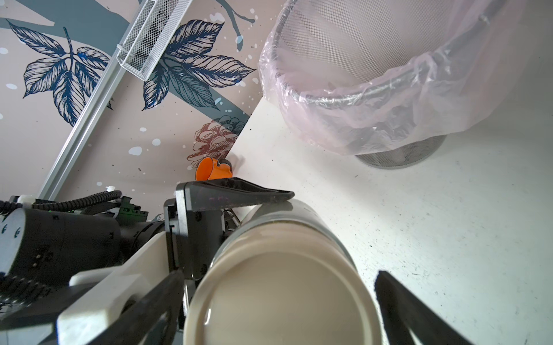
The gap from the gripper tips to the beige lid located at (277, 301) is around 13mm.
